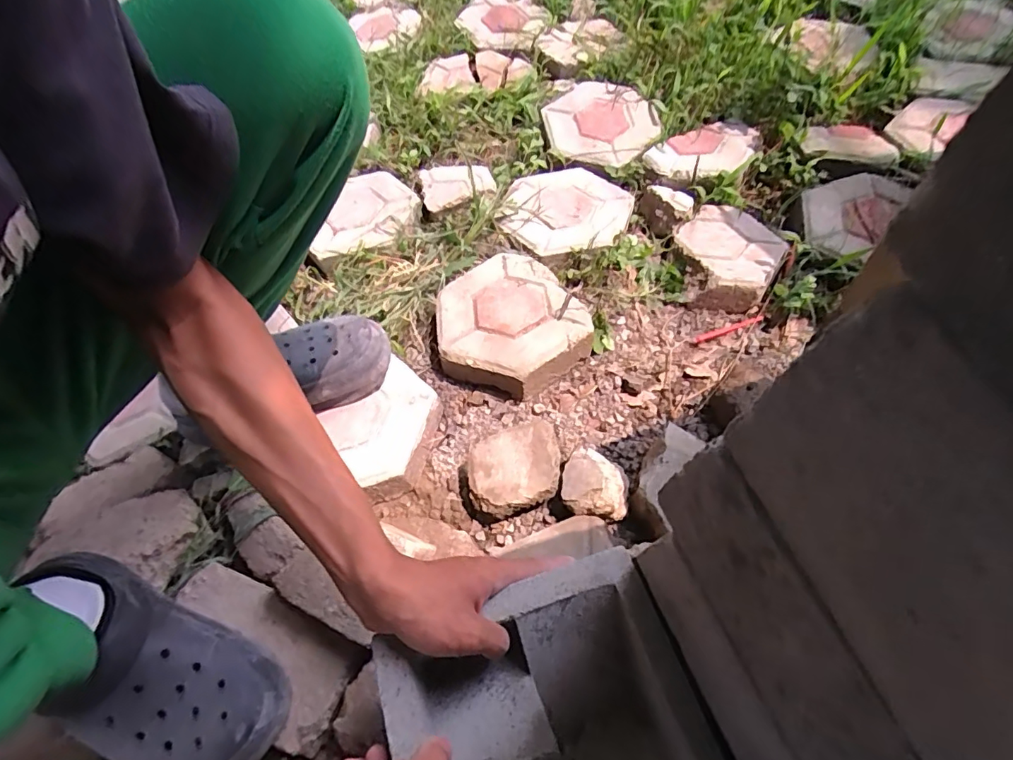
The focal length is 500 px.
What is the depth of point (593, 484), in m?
0.513
